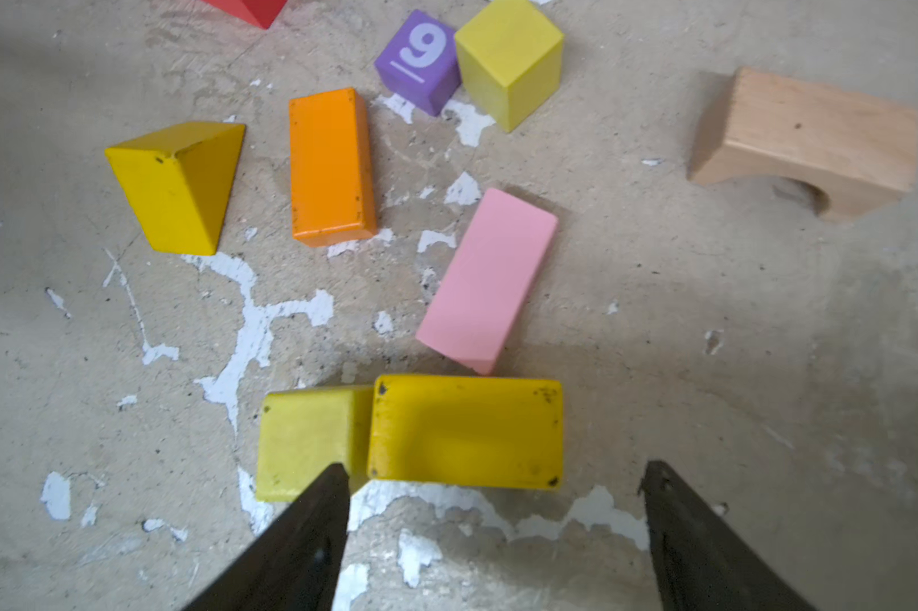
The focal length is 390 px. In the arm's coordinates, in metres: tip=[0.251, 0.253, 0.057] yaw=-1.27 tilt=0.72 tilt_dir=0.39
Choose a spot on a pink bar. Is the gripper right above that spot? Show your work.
Pink bar: pixel (467, 322)
Where the gripper would land: (496, 467)
Gap right in the picture ≈ -0.010 m
Gap up in the picture ≈ 0.042 m
Picture right, in the arm's axes = (cos(yaw), sin(yaw)) = (cos(-1.27), sin(-1.27)) = (0.296, -0.955)
Picture up, in the arm's axes = (-sin(yaw), cos(yaw)) = (0.955, 0.296)
Move = gap right × picture right + gap up × picture up = -0.010 × (0.296, -0.955) + 0.042 × (0.955, 0.296) = (0.037, 0.022) m
New position = tip + move = (0.251, 0.253) + (0.037, 0.022) = (0.288, 0.275) m
Distance to move = √(0.037² + 0.022²) = 0.043 m
Lined up (within 0.02 m)? 0.043 ≥ 0.02, so no
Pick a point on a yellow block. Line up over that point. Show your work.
Yellow block: pixel (175, 166)
Where the gripper would land: (496, 467)
Gap right in the picture ≈ -0.118 m
Gap up in the picture ≈ 0.096 m
Picture right, in the arm's axes = (cos(yaw), sin(yaw)) = (cos(-1.27), sin(-1.27)) = (0.296, -0.955)
Picture up, in the arm's axes = (-sin(yaw), cos(yaw)) = (0.955, 0.296)
Move = gap right × picture right + gap up × picture up = -0.118 × (0.296, -0.955) + 0.096 × (0.955, 0.296) = (0.057, 0.141) m
New position = tip + move = (0.251, 0.253) + (0.057, 0.141) = (0.308, 0.394) m
Distance to move = √(0.057² + 0.141²) = 0.152 m
Lined up to begin with (within 0.02 m)? 0.152 ≥ 0.02, so no
